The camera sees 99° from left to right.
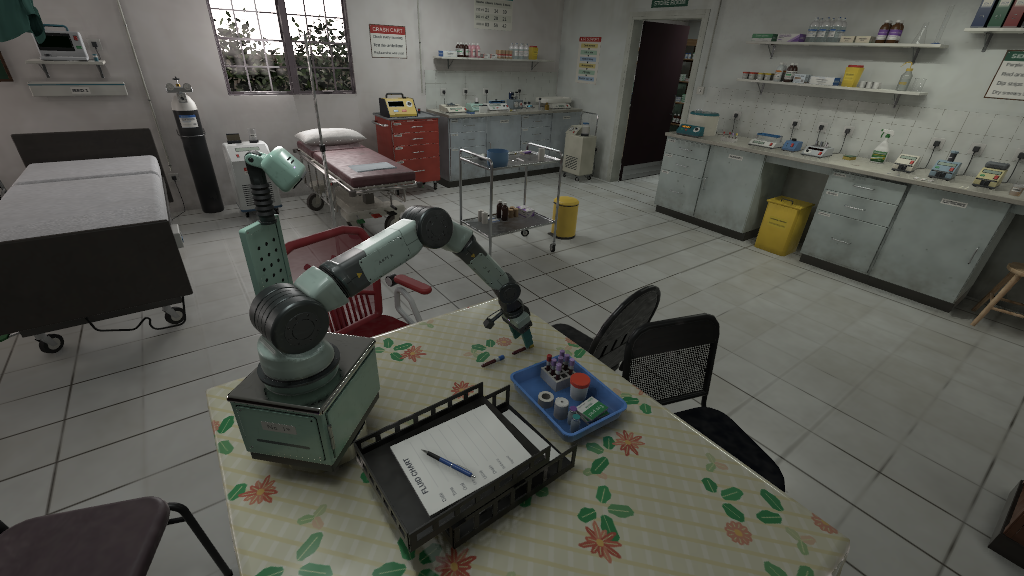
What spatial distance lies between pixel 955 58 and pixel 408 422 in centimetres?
476.0

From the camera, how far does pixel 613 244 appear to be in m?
4.322

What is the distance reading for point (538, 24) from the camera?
618.7cm

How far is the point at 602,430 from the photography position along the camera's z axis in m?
1.177

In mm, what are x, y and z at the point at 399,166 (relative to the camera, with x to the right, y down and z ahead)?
(-999, -1079, 3936)

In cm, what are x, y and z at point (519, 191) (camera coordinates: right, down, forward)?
(9.8, -126.4, 580.4)

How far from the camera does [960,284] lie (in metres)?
3.236

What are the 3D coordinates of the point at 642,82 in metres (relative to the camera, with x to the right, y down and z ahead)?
(1.743, -2.744, 5.917)

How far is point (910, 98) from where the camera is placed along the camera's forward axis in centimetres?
363.7

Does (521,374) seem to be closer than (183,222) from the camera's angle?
Yes

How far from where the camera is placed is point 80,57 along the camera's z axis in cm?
356.1

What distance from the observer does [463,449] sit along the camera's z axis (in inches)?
38.94

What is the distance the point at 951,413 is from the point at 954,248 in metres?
1.515

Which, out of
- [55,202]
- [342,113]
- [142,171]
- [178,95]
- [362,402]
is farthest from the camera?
[342,113]

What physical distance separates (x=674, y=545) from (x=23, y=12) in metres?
3.332

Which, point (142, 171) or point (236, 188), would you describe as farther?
point (236, 188)

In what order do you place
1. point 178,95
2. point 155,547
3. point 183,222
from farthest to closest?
point 183,222
point 178,95
point 155,547

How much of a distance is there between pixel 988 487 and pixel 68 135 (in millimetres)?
6276

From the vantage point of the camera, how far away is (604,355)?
1656mm

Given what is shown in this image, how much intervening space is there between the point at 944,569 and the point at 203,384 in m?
3.358

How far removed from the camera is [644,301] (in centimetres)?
157.7

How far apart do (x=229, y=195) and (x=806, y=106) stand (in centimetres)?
596.2

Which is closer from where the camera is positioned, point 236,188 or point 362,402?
point 362,402
